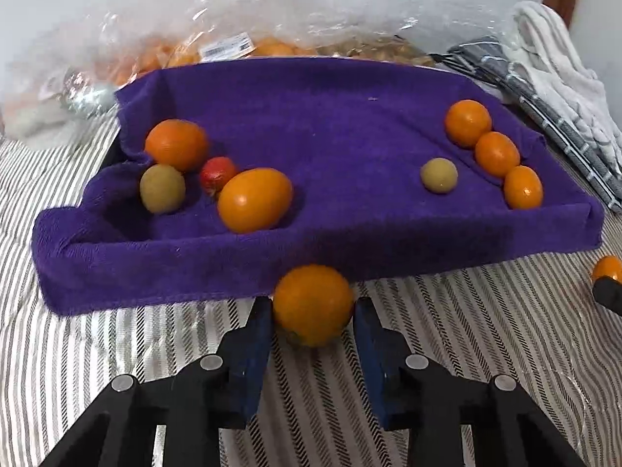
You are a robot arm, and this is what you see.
In reality, the orange at column 313, row 305 is 3.1 cm wide.
Measured from the camera, the closer of the plastic bag at column 298, row 12 and the purple towel at column 318, row 232 is the purple towel.
The 3D distance between the orange at column 313, row 305 and the purple towel at column 318, row 232 comes to 2.9 cm.
